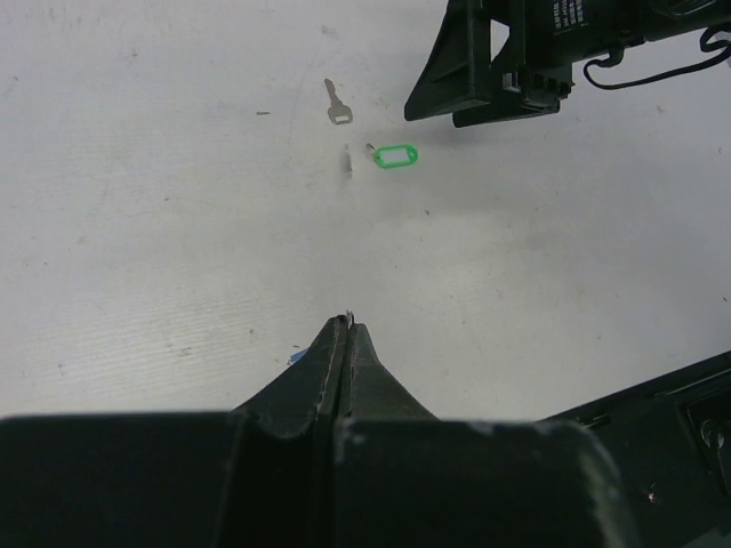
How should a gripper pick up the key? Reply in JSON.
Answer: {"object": "key", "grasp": "pinch across the wide head", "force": "gentle but firm", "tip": "approach from above, close to the surface, as it is thin and flat"}
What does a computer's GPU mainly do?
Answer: Processes graphics and parallel calculations.
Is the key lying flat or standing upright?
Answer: The key is lying flat on the surface.
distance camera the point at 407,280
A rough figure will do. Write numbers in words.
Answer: Seventeen inches.
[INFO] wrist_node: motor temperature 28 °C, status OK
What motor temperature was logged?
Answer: The logged motor temperature was 28 °C.
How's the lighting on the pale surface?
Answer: Fairly even and slightly dim.
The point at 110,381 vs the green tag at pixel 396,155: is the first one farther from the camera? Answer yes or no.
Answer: No.
